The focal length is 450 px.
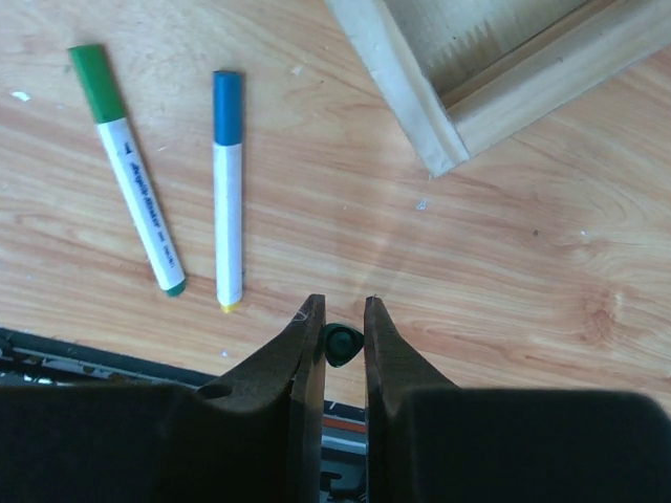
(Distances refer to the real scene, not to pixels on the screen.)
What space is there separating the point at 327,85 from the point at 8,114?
143 mm

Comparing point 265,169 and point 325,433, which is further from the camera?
point 325,433

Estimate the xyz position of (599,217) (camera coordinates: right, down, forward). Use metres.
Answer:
(0.141, -0.018, 0.230)

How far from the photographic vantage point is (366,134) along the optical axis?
0.692 feet

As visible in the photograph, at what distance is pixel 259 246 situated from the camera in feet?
0.788

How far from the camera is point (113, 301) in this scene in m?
0.257

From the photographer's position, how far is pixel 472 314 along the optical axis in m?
0.261

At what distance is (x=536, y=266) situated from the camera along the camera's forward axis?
0.245 meters

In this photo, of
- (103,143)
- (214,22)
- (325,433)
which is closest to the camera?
(214,22)

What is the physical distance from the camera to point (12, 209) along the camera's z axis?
0.759 feet

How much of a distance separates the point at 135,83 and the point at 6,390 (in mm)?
196

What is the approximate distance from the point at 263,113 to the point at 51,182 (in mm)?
109

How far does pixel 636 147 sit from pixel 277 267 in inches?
7.60

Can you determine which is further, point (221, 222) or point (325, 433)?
point (325, 433)

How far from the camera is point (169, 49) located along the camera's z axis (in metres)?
0.195

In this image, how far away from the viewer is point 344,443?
1.038 feet

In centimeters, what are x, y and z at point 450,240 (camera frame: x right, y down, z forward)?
(6.2, -0.6, 23.7)

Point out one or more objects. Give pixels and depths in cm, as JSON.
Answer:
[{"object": "blue-capped white pen", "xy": [226, 188], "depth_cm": 21.5}, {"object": "green-capped white pen", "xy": [127, 168], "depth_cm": 21.0}]
